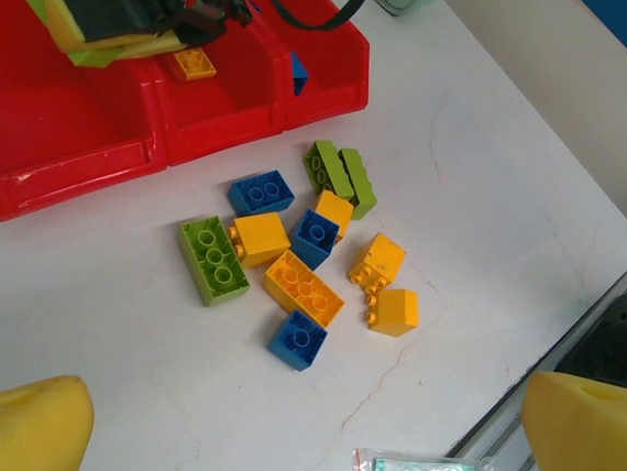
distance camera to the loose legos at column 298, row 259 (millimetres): 351
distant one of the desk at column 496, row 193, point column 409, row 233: desk at column 496, row 193
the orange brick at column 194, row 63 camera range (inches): 16.0
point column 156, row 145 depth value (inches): 12.6
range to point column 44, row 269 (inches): 11.3
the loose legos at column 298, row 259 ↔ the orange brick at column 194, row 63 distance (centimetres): 21.6
